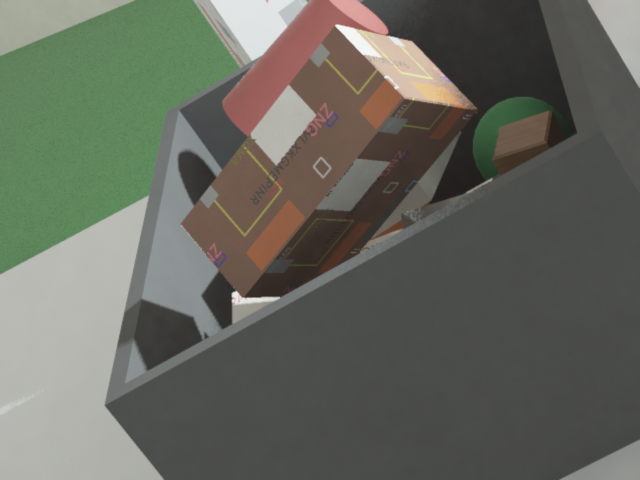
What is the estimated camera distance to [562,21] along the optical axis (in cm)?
104.2

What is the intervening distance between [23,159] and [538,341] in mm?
3587

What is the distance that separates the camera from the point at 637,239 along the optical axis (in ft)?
3.04

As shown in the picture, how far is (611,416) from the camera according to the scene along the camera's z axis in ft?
3.20

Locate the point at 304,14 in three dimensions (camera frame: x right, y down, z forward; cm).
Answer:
(-1.0, -14.9, 120.6)

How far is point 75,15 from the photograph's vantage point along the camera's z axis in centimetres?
522.7

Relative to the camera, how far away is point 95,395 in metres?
1.44

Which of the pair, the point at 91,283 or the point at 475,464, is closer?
the point at 475,464

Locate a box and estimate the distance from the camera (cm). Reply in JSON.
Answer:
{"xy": [327, 163], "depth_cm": 98.3}

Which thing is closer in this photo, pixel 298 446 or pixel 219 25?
pixel 298 446

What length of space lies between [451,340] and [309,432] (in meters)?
0.09

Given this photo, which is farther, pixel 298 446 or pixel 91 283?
pixel 91 283

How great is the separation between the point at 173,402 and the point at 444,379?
0.14 metres

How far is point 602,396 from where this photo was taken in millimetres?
970

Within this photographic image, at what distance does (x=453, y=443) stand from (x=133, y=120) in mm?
3255

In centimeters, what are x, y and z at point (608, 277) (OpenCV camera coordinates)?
(14.8, 1.9, 93.7)

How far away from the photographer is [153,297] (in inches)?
42.72

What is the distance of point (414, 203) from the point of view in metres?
1.12
